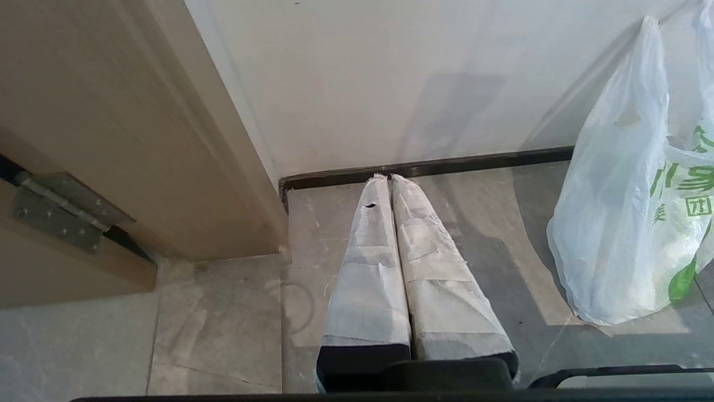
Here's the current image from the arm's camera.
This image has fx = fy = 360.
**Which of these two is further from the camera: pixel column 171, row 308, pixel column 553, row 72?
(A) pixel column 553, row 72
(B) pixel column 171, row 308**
(B) pixel column 171, row 308

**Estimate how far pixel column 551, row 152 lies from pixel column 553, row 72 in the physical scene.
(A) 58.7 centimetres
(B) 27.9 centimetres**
(B) 27.9 centimetres

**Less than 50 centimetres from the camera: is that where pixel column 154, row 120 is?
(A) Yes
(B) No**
(A) Yes

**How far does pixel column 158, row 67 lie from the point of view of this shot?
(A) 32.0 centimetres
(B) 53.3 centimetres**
(A) 32.0 centimetres

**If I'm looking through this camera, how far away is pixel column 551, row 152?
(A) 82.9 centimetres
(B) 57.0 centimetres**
(A) 82.9 centimetres

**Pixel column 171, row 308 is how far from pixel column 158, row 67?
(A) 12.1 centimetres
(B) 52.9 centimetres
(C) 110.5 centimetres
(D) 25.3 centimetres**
(B) 52.9 centimetres

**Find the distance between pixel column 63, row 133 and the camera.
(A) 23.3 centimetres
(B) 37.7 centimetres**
(B) 37.7 centimetres

